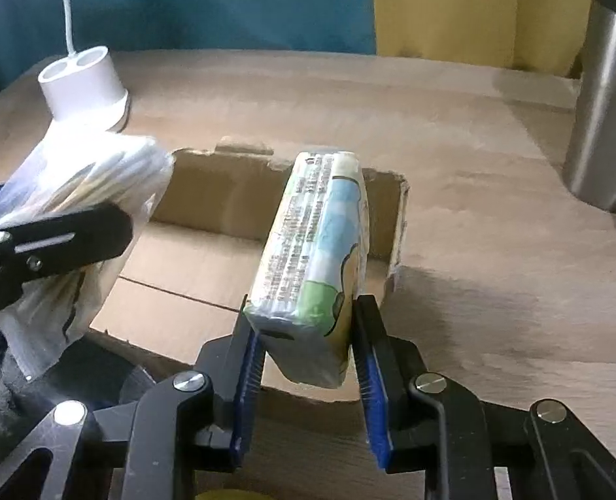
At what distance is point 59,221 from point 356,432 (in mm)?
164

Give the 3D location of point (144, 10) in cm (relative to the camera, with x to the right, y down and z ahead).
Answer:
(-23.1, -32.8, 45.6)

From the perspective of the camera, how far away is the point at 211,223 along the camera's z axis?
0.274m

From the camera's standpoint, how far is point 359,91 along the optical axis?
39.0 centimetres

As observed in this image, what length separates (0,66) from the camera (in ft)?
1.707

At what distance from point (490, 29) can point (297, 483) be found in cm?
44.9

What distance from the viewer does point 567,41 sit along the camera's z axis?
1.151 ft

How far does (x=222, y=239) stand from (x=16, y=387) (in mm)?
169

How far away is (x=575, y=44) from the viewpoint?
353 mm

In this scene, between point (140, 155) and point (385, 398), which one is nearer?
point (385, 398)

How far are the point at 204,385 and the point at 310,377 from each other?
0.053m

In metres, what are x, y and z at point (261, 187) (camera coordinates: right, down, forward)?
(-0.027, -0.036, 0.232)

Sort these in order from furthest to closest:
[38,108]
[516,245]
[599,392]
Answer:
[38,108] → [516,245] → [599,392]

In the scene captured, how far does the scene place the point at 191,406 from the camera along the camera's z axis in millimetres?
77

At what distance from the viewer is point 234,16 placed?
43.9 cm

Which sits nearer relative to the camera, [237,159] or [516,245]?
[237,159]

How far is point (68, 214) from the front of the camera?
10.9 cm

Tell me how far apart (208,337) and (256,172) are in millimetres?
102

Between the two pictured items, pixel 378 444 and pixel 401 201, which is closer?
pixel 378 444

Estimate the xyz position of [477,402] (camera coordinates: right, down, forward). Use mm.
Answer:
(34, 32, 74)

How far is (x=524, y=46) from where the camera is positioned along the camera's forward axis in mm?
367

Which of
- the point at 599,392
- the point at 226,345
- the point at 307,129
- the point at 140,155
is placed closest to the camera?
the point at 226,345

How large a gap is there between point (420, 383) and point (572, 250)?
0.742 feet
